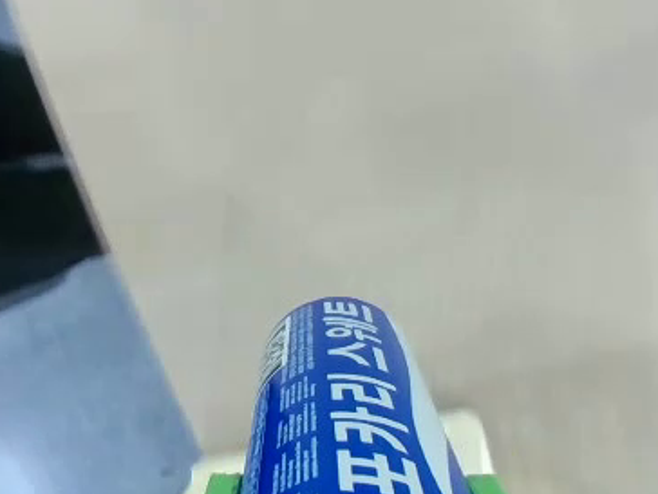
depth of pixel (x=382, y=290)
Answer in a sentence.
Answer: Pixel (x=382, y=290) sits 47.0 cm from the camera.
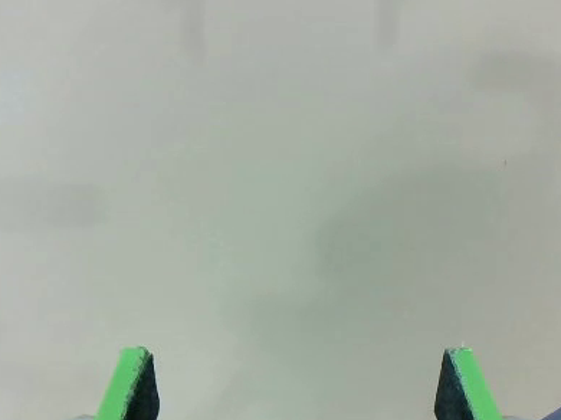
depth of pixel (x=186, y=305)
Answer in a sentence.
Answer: Pixel (x=186, y=305) sits 28.5 cm from the camera.
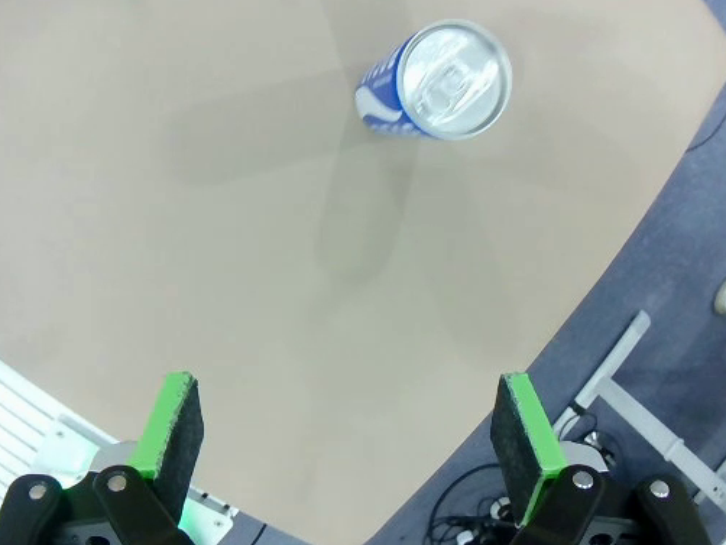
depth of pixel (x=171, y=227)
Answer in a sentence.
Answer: Pixel (x=171, y=227) sits 34.3 cm from the camera.
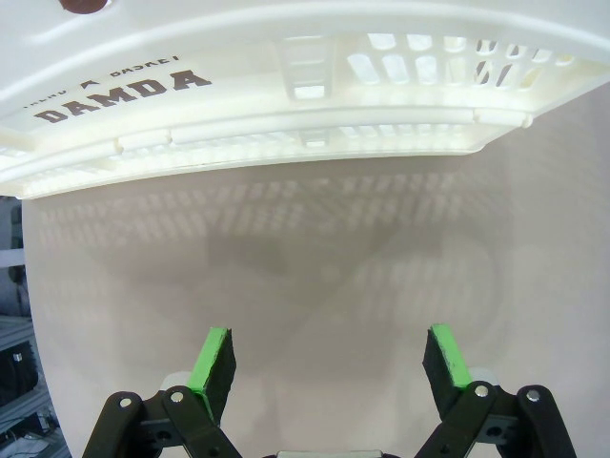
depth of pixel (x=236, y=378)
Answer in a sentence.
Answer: Pixel (x=236, y=378) sits 22.8 cm from the camera.
